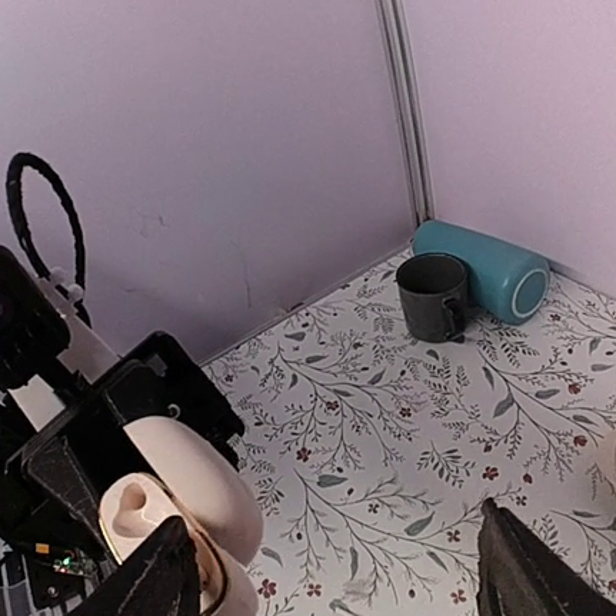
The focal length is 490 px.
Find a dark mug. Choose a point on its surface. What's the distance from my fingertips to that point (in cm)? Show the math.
Where the fingertips would meet: at (337, 538), depth: about 9.3 cm
Dark mug: at (429, 302), depth: about 57.9 cm
Forward = object depth - fingertip depth = 57.9 - 9.3 = 48.6 cm
Right of the fingertips: about 11.8 cm
Down from the fingertips: about -3.6 cm
Straight-line distance = sqrt(forward^2 + right^2 + down^2) = sqrt(48.6^2 + 11.8^2 + (-3.6)^2) = 50.1 cm
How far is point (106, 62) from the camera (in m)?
0.521
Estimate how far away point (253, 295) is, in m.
0.782
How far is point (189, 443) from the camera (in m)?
0.114
